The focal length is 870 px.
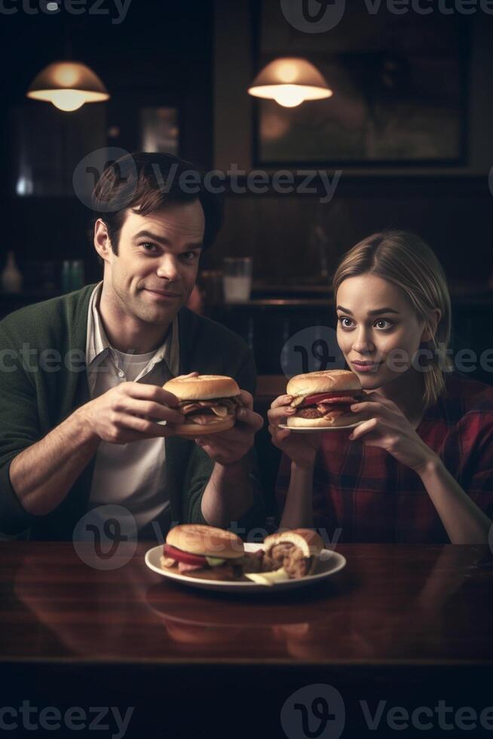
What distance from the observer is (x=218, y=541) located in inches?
50.0

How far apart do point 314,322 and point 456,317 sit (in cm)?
82

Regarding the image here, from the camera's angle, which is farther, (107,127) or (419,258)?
(107,127)

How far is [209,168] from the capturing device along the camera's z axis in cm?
550

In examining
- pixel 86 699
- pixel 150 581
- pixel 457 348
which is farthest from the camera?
pixel 457 348

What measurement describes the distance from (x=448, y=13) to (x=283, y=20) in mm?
1014

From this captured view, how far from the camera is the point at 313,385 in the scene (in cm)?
183

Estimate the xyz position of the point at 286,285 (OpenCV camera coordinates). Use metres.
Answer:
(0.25, -0.53, 5.44)

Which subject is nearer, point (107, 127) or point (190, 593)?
point (190, 593)

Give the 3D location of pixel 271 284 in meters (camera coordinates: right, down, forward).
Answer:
(0.16, -0.53, 5.47)

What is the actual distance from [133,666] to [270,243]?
15.1 ft

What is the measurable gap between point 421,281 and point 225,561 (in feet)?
3.15

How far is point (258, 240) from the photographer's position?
5480 mm

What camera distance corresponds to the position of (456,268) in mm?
5465

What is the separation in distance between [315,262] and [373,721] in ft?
14.6

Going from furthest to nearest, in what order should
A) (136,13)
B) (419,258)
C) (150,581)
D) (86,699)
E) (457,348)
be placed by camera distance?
1. (136,13)
2. (457,348)
3. (419,258)
4. (150,581)
5. (86,699)

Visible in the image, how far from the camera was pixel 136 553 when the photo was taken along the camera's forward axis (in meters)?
1.48

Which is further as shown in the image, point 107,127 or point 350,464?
point 107,127

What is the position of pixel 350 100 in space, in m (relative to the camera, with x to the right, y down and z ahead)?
(0.64, -1.65, 5.33)

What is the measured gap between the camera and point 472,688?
105 cm

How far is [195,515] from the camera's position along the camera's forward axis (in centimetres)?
186

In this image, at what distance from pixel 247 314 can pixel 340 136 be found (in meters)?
1.28

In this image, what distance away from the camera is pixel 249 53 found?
5.32m
